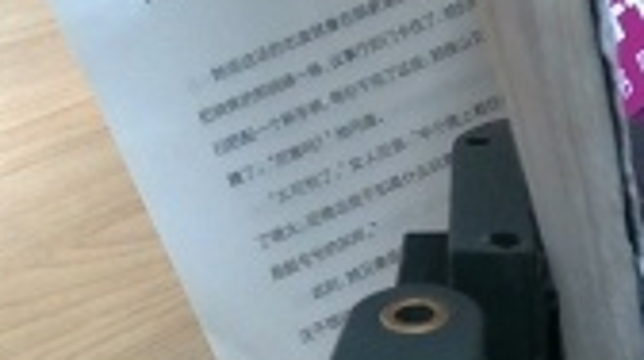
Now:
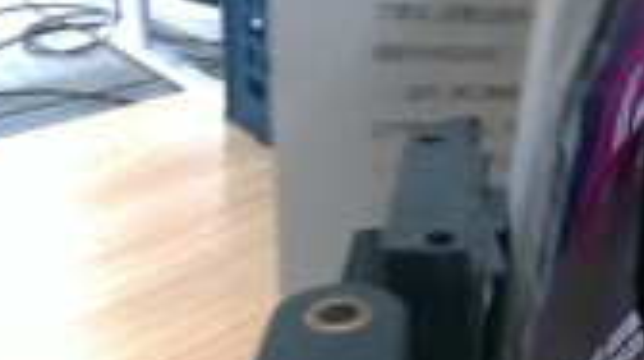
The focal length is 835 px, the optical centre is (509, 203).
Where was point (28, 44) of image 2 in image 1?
out of view
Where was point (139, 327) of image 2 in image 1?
out of view
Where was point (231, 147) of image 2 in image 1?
out of view
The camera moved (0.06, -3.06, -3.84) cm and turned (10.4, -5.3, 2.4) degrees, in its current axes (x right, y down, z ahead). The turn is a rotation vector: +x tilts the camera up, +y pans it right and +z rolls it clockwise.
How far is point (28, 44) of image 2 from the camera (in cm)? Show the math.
Same point in image 1: out of view, so can't triangulate
Estimated depth: about 198.1 cm
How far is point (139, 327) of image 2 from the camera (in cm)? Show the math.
Same point in image 1: out of view, so can't triangulate
Estimated depth: about 33.5 cm
